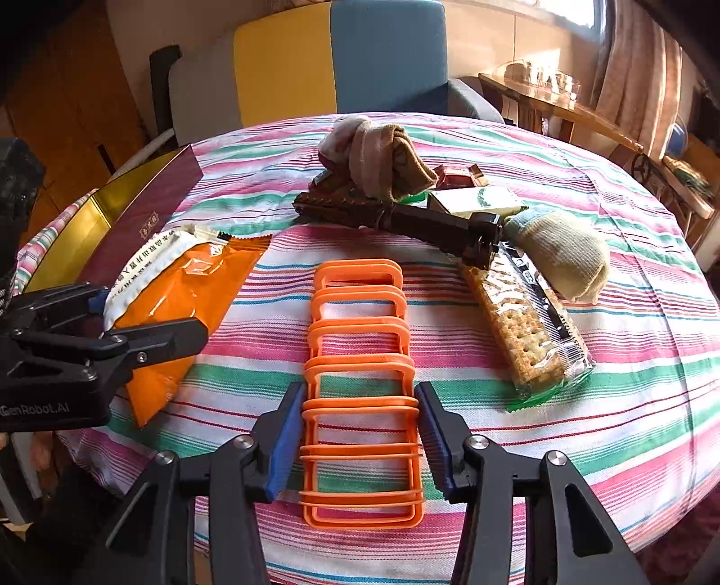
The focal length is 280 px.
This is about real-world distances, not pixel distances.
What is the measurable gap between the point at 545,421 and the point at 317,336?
125mm

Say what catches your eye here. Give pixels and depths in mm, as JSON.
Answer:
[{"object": "counter", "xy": [563, 428], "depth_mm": 104}, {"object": "wrapped cracker bar", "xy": [526, 328], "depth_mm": 122}, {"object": "pale knitted sock", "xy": [563, 256], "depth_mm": 130}, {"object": "orange plastic rack", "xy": [362, 387], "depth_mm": 131}, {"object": "green-and-white box", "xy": [477, 201], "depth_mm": 167}, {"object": "dark flashlight", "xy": [432, 226], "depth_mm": 147}]

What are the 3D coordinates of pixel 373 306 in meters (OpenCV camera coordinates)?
(0.008, -0.006, 0.156)

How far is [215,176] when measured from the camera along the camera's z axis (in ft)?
0.970

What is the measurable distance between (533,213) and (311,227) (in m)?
0.164

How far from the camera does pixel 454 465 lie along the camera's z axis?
0.068m

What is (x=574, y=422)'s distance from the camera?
0.105 m

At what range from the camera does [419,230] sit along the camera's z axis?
15.4 cm

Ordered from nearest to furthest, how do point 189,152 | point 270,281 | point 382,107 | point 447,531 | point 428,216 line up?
1. point 447,531
2. point 428,216
3. point 270,281
4. point 189,152
5. point 382,107

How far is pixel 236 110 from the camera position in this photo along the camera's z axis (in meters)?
0.766

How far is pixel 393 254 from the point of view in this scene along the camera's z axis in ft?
0.591

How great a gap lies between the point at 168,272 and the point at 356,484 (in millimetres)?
134

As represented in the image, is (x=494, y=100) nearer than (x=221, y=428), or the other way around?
(x=221, y=428)

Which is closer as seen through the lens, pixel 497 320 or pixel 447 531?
pixel 447 531

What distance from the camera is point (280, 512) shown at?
0.099 metres

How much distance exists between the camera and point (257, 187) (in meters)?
0.252

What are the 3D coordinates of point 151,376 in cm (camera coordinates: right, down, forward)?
(-9.9, 2.9, 10.3)

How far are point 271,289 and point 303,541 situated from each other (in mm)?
147
